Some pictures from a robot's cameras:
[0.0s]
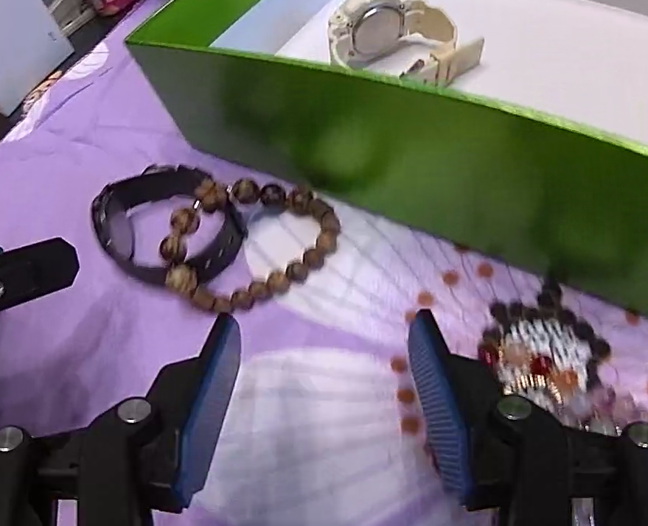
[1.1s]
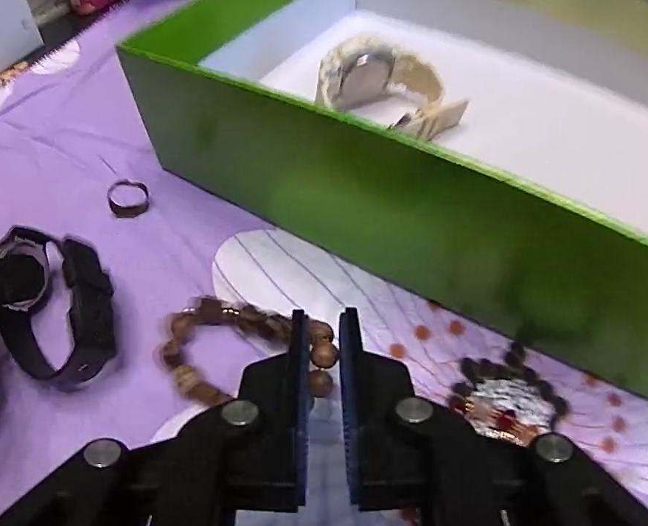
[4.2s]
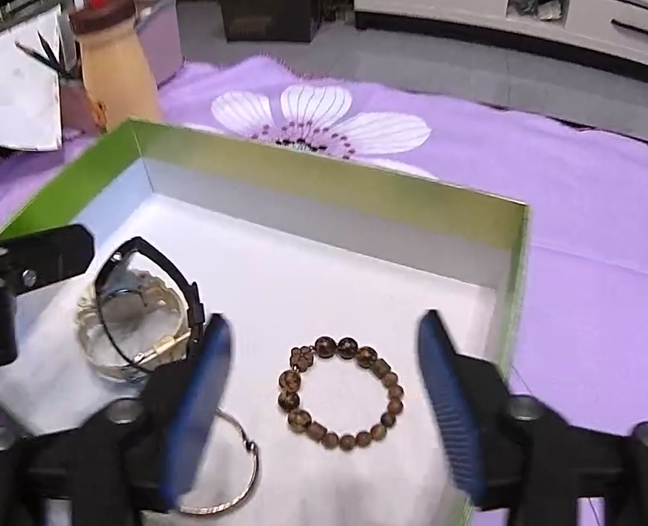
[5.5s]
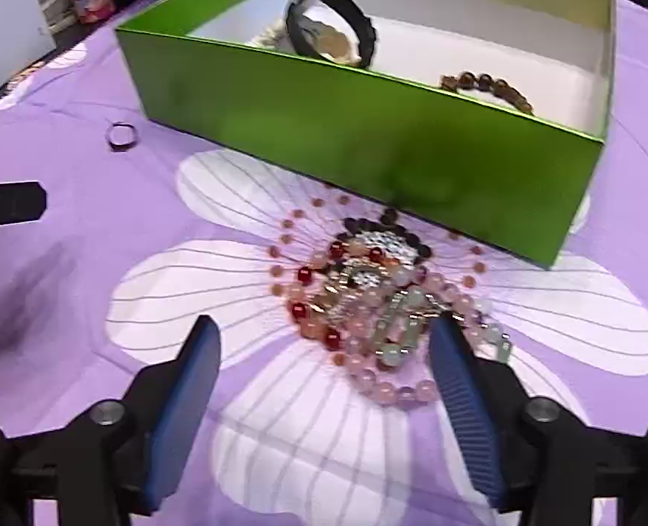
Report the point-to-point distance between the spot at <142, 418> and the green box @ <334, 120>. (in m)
0.155
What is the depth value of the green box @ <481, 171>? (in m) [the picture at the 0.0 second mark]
0.120
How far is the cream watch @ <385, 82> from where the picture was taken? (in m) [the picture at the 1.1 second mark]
0.230
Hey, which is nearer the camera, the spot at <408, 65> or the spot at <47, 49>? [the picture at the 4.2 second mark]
spot at <47, 49>
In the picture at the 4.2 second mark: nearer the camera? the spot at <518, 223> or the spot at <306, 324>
spot at <518, 223>
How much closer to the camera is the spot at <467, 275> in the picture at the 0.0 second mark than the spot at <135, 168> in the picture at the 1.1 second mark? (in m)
0.065
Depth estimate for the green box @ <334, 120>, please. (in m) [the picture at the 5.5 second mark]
0.195
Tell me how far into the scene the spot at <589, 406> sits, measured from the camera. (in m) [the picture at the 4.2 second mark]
0.217
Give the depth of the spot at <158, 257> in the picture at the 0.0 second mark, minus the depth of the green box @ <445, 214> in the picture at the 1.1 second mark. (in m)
0.068
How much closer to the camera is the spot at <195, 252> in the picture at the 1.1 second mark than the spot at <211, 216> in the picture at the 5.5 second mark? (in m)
0.038
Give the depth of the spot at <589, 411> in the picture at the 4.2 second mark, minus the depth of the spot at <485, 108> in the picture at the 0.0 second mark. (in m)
0.116
